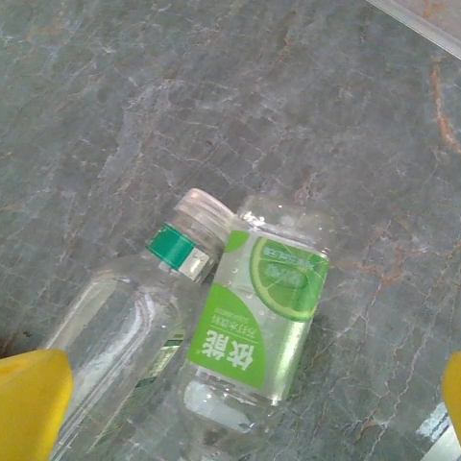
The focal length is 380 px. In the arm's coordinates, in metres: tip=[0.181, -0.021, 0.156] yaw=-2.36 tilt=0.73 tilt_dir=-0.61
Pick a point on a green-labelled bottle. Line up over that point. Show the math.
Green-labelled bottle: at (262, 331)
Spot straight below the gripper: (289, 349)
Error right in the picture ≈ -0.013 m
Error up in the picture ≈ 0.008 m
Picture right, in the arm's axes = (cos(yaw), sin(yaw)) = (cos(-2.36), sin(-2.36)) = (-0.710, -0.704)
Picture up, in the arm's axes = (-sin(yaw), cos(yaw)) = (0.704, -0.710)
Move = error right * picture right + error up * picture up = -0.013 * (-0.710, -0.704) + 0.008 * (0.704, -0.710) = (0.015, 0.003) m
New position = tip + move = (0.181, -0.021) + (0.015, 0.003) = (0.196, -0.018) m
Length of the move = sqrt(0.015^2 + 0.003^2) = 0.015 m
Already lined up (within 0.02 m)? 0.015 < 0.02, so yes
